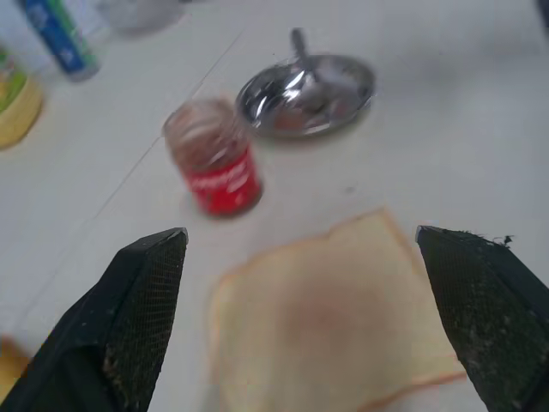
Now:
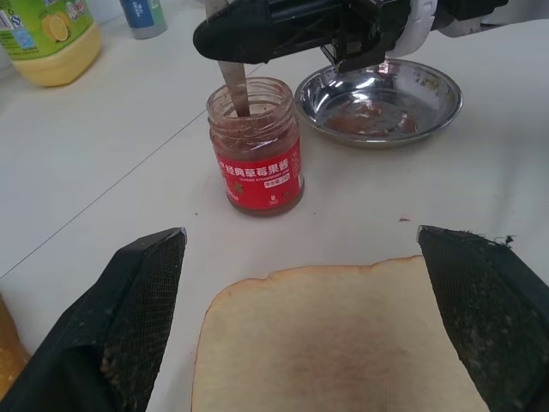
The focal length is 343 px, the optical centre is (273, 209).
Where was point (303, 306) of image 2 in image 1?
[283, 278]
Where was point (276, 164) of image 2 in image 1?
[234, 169]
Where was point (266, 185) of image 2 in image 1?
[230, 190]
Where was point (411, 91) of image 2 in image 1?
[334, 80]
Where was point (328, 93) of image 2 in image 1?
[264, 98]
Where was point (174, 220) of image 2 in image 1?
hidden
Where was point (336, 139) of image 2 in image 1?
[280, 136]
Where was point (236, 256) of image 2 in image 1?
[218, 255]
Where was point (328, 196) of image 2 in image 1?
[285, 186]
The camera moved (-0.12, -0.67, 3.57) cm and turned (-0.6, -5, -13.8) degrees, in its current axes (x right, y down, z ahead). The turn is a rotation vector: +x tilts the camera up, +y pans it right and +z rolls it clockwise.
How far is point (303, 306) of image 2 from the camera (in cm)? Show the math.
In image 1: (283, 278)
Lens distortion: small
Without the rotation = (283, 278) rotated by (0.6, 5, 13.8) degrees = (296, 279)
Shift in y = 279 - 306 = -27 px
Pixels from centre = 279 - 209 = 70 px
Depth = (focal length × move down - pixels from centre × move ahead) / shift = (343 × (-0.67) - 70 × 3.57) / (-27) = (-229.81 - 249.9) / (-27) = -479.71 / (-27) = 17.8 cm
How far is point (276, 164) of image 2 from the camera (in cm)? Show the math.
In image 1: (234, 169)
Lens distortion: small
Without the rotation = (234, 169) rotated by (0.6, 5, 13.8) degrees = (275, 161)
Shift in y = 161 - 164 = -3 px, too small to triangulate
Depth by eye ≈ 20.4 cm
